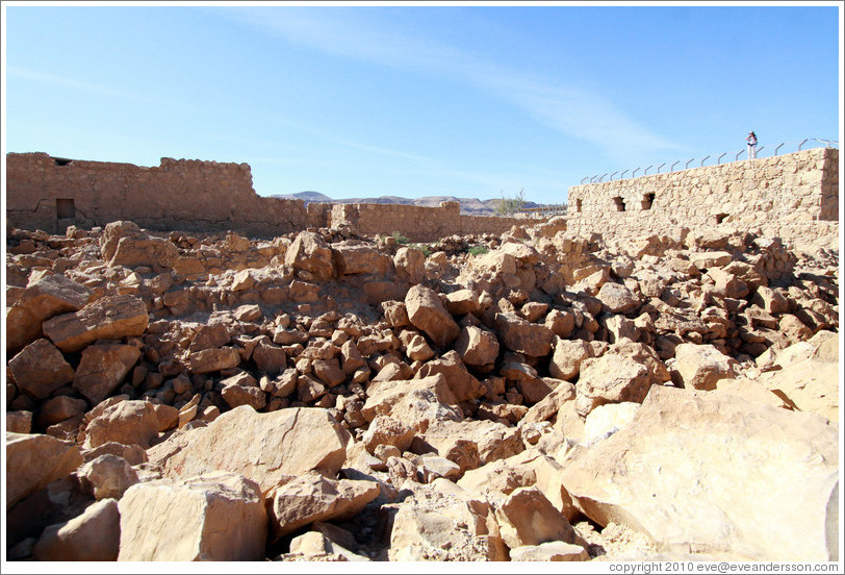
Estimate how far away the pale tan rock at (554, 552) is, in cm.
235.9
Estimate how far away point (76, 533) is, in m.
2.211
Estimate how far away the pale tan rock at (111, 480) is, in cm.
261.7
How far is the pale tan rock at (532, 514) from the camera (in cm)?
259.2
